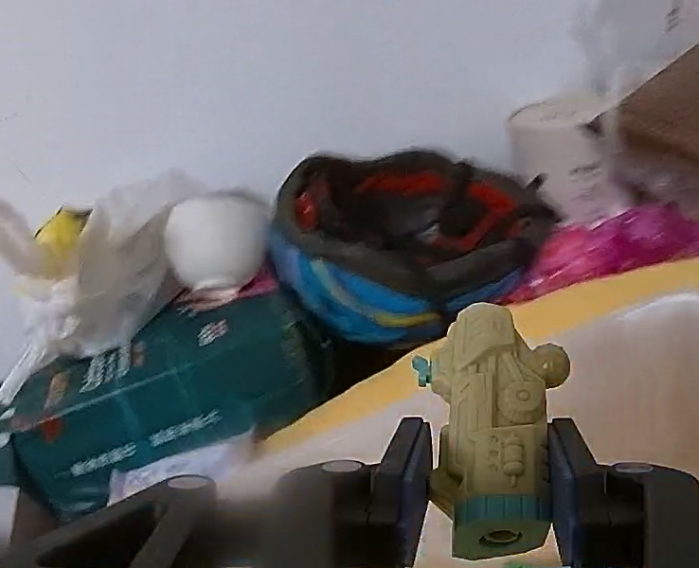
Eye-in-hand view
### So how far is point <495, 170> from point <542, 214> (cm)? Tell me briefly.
Straight line: 8.9 cm.

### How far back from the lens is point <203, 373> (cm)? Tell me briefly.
53.5 cm from the camera.

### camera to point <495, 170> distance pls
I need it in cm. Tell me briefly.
Roughly 69.8 cm from the viewpoint.

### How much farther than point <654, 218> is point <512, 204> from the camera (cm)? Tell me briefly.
9.9 cm farther.

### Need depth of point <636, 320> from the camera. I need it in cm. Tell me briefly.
33.6 cm.

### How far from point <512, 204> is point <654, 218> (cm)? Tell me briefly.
My estimate is 14.2 cm.

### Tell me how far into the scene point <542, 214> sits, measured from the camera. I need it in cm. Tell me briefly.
Roughly 63.0 cm from the viewpoint.

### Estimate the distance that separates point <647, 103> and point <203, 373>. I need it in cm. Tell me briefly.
About 41.4 cm.

